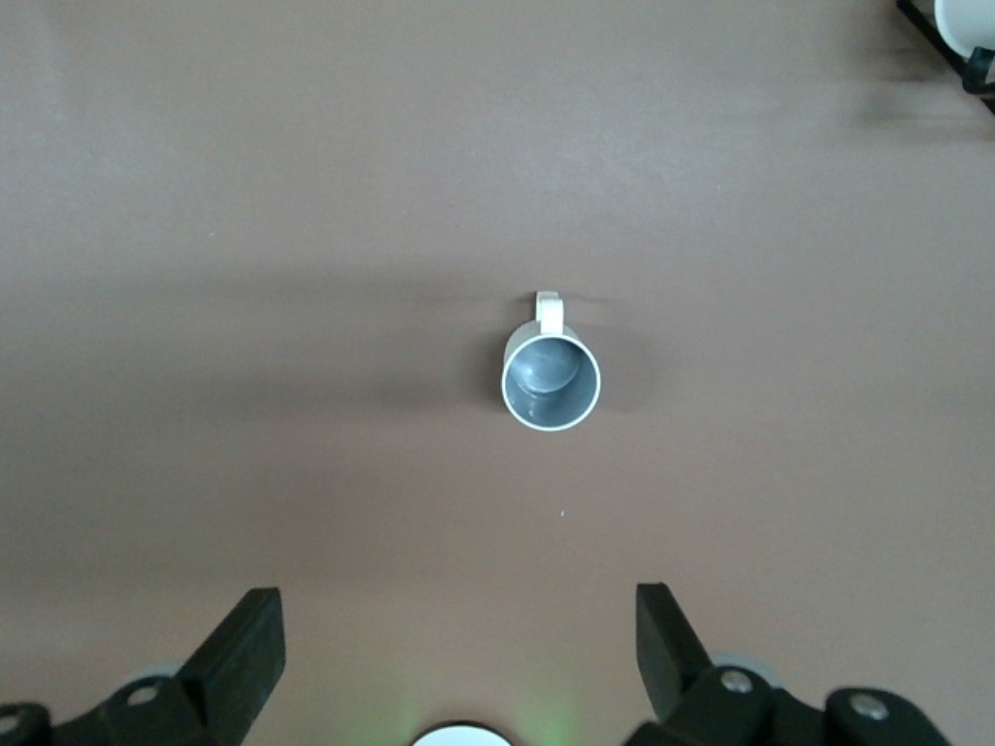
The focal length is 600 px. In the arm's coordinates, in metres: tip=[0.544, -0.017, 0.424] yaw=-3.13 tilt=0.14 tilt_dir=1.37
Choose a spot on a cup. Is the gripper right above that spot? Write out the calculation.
Cup: pixel (551, 376)
Going straight down, the gripper lands at: (498, 325)
Gap right in the image ≈ 0.049 m
Gap up in the image ≈ -0.049 m
Image right, in the arm's axes = (cos(yaw), sin(yaw)) = (cos(-3.13), sin(-3.13)) = (-1.000, -0.012)
Image up, in the arm's axes = (-sin(yaw), cos(yaw)) = (0.012, -1.000)
Move = gap right · image right + gap up · image up = 0.049 · (-1.000, -0.012) + (-0.049) · (0.012, -1.000) = (-0.050, 0.048) m
Goal = tip + move = (0.544, -0.017) + (-0.050, 0.048) = (0.494, 0.031) m
Length of the move = √((-0.050)² + 0.048²) = 0.069 m
Lined up (within 0.02 m)? 0.069 ≥ 0.02, so no
